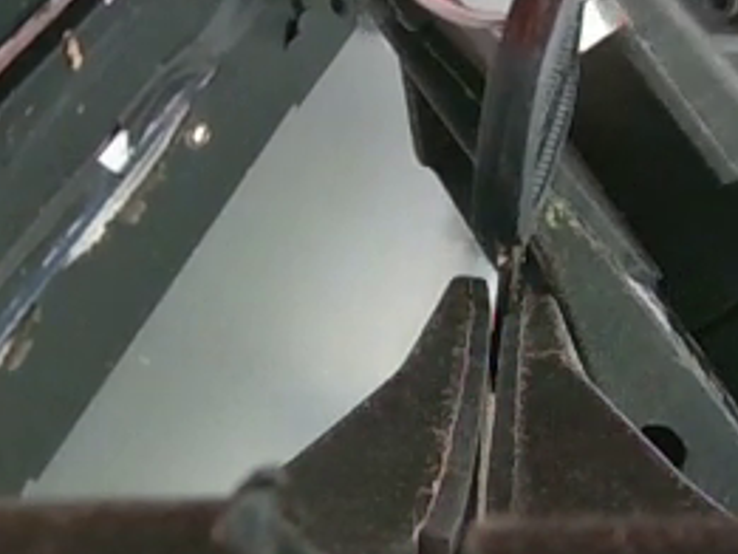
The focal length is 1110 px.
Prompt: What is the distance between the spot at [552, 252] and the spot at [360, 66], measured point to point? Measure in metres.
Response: around 0.443 metres

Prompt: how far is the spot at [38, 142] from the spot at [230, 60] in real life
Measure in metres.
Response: around 0.107 metres

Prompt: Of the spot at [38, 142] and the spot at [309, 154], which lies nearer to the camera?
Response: the spot at [38, 142]

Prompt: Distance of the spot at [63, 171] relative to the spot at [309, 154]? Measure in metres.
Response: around 0.177 metres

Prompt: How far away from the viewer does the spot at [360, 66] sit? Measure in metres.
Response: around 0.569 metres

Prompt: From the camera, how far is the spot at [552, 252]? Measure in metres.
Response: around 0.140 metres

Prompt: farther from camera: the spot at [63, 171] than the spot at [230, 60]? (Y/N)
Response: N

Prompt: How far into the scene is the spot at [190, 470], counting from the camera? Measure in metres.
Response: around 0.515 metres

